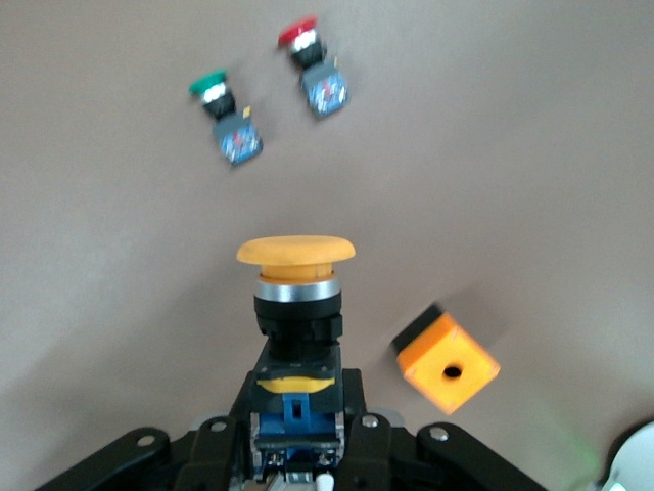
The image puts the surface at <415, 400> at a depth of 49.5 centimeters.
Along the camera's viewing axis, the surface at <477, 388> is 42.1 centimeters out.
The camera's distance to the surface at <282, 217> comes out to 41.3 centimeters.
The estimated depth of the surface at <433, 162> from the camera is 40.9 centimeters.
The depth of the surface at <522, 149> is 41.2 centimeters.
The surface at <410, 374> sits 41.1 centimeters from the camera.
